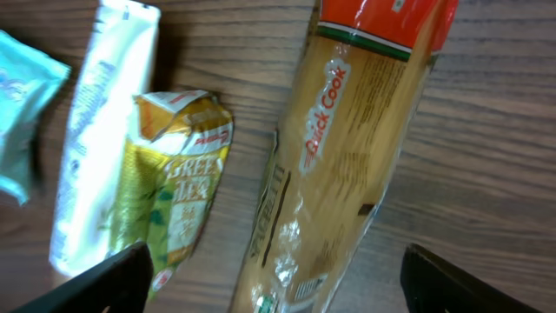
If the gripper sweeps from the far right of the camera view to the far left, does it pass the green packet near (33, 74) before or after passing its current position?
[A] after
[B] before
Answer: A
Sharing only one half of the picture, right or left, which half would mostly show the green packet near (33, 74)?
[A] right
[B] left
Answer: B
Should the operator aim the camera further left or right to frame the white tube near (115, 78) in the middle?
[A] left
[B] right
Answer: A
